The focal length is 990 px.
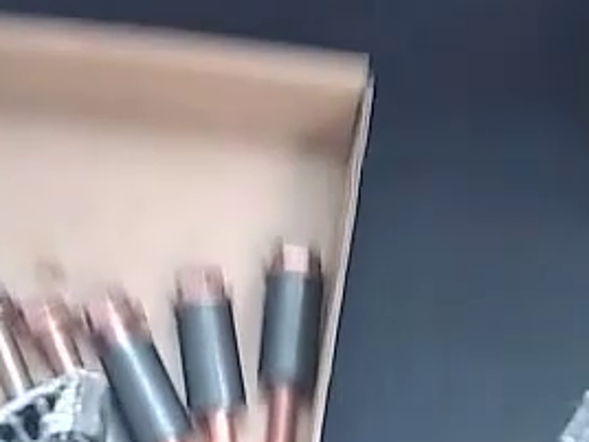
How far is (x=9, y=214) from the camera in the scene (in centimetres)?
34.1

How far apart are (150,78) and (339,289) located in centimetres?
9.5

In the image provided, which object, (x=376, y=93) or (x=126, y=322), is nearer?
(x=126, y=322)

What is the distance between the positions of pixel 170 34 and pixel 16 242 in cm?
9.8

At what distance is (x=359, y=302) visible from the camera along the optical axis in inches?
13.09

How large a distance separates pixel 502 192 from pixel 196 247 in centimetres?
10.5

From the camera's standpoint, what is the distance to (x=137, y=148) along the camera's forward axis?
34.9 centimetres

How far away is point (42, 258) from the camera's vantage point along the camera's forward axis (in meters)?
0.335

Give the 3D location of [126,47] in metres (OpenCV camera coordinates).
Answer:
(-0.054, -0.056, 0.317)

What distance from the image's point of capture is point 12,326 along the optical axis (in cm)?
31.7

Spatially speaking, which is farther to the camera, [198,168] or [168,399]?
[198,168]

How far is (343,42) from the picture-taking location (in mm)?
369

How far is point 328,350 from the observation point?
0.287m

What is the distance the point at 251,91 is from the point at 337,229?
0.053m

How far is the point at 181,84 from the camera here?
12.91 inches

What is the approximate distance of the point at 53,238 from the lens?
1.107 feet

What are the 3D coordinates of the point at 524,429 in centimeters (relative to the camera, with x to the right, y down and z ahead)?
(7.1, 6.5, 31.7)

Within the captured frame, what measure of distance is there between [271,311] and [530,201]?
99mm

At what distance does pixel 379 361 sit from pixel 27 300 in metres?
0.120

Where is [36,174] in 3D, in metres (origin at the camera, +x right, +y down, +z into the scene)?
(-0.092, -0.017, 0.346)
